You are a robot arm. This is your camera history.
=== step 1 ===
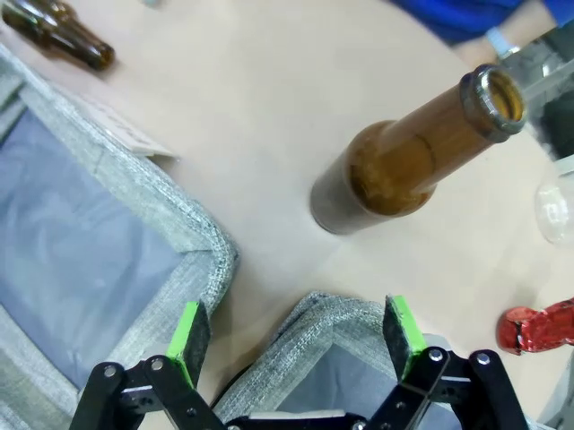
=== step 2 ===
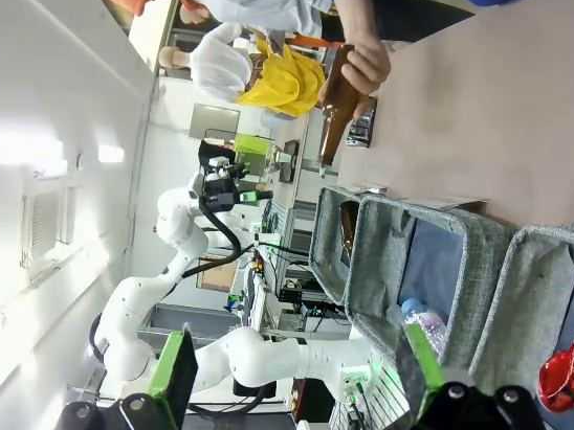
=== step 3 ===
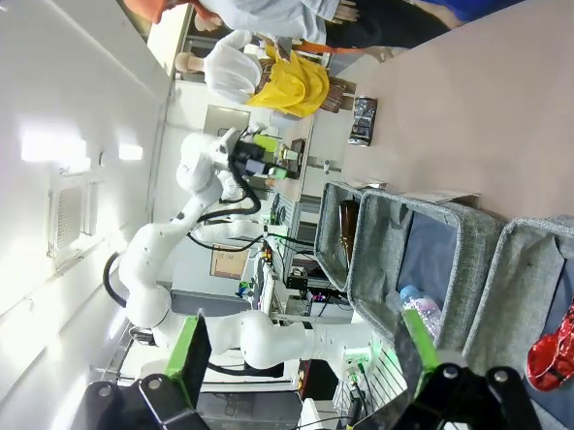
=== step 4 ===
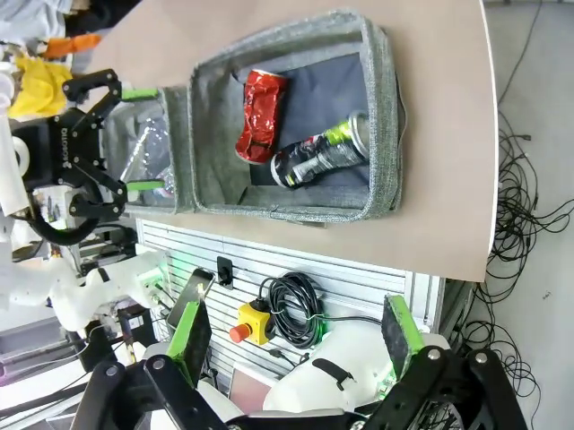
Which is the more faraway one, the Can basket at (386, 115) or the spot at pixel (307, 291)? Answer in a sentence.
Between the Can basket at (386, 115) and the spot at pixel (307, 291), the object deeper in the scene is the spot at pixel (307, 291).
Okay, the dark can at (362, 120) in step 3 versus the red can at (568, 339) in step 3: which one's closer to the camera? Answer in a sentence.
Checking the dark can at (362, 120) in step 3 against the red can at (568, 339) in step 3, the one with less depth is the red can.
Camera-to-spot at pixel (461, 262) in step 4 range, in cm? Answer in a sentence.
Along the camera's viewing axis, the spot at pixel (461, 262) in step 4 is 32.4cm out.
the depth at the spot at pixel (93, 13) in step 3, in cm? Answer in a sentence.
The distance from the camera to the spot at pixel (93, 13) in step 3 comes out to 241.1cm.
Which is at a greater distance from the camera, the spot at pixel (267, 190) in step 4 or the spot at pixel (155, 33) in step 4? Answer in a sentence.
Comparing how far the spot at pixel (267, 190) in step 4 and the spot at pixel (155, 33) in step 4 are from the camera, the farther is the spot at pixel (155, 33) in step 4.
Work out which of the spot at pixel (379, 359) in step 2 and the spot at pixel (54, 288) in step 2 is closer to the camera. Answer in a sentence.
Checking the spot at pixel (379, 359) in step 2 against the spot at pixel (54, 288) in step 2, the one with less depth is the spot at pixel (379, 359) in step 2.
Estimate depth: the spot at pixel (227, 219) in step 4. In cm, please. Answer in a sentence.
The distance from the camera to the spot at pixel (227, 219) in step 4 comes out to 56.4cm.
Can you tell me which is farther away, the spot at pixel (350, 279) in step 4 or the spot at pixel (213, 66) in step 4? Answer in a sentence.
Of the two, the spot at pixel (350, 279) in step 4 and the spot at pixel (213, 66) in step 4, the farther is the spot at pixel (350, 279) in step 4.
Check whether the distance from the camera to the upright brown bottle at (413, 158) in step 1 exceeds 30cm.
No
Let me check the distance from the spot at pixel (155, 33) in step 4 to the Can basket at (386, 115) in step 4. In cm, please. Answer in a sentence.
The distance of the spot at pixel (155, 33) in step 4 from the Can basket at (386, 115) in step 4 is about 63.3cm.
